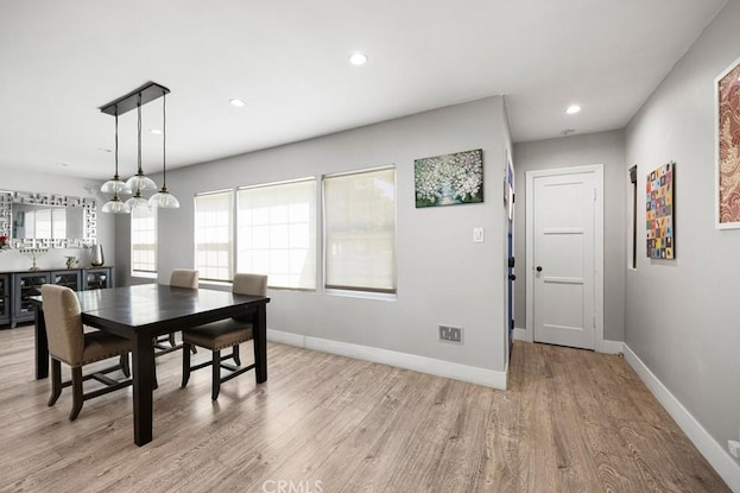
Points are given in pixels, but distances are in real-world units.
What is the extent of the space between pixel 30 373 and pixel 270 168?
313 centimetres

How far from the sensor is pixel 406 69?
88.9 inches

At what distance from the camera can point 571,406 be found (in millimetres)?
2369

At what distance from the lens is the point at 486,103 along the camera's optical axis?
2.69 m

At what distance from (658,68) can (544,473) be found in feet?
9.22

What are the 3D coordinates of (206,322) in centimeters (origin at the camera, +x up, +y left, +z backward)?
(-57, 124, -238)

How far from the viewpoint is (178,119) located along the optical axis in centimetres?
313

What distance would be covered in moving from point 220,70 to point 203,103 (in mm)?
676

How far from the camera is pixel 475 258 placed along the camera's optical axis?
2762 millimetres

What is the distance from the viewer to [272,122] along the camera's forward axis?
3244mm

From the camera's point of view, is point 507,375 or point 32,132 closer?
point 507,375

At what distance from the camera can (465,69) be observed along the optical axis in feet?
7.42

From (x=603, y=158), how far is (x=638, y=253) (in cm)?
119

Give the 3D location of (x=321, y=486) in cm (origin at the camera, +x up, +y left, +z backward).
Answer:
(-123, 25, -161)

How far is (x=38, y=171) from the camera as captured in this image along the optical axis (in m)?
5.18

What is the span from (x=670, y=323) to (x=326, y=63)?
3.11 metres

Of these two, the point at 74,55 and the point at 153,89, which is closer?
the point at 74,55

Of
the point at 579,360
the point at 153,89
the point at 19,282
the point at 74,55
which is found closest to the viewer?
the point at 74,55

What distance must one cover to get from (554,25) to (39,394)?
4.54m

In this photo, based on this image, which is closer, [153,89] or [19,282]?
[153,89]

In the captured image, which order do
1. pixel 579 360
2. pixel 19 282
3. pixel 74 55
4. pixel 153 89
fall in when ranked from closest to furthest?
pixel 74 55 < pixel 153 89 < pixel 579 360 < pixel 19 282

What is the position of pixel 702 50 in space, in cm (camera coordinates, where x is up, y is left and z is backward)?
(118, -200, -187)

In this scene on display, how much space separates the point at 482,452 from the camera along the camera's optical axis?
1876 millimetres
